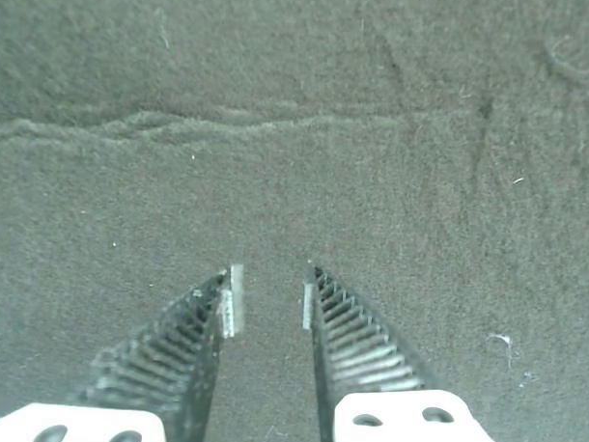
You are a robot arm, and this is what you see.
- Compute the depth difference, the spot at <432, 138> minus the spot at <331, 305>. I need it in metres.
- 0.058m
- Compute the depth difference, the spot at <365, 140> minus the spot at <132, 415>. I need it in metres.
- 0.094m
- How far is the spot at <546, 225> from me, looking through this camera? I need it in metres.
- 0.185m
